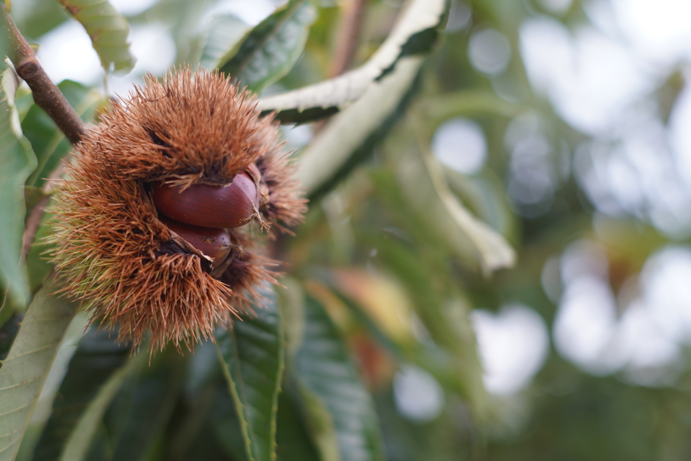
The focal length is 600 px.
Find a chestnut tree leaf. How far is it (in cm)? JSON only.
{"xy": [355, 126], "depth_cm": 20.3}
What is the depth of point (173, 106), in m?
0.136
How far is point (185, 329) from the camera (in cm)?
14.0
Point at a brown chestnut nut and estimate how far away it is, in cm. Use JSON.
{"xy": [209, 202], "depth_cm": 13.9}
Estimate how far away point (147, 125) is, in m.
0.137
